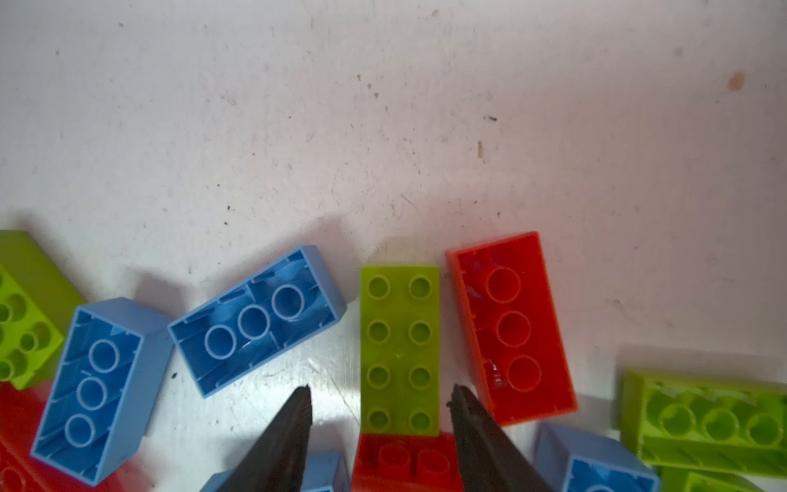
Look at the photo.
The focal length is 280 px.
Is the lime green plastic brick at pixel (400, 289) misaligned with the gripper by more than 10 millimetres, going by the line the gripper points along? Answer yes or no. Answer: yes
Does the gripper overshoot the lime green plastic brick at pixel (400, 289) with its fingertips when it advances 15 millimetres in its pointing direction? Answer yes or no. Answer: no
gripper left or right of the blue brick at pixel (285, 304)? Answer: right
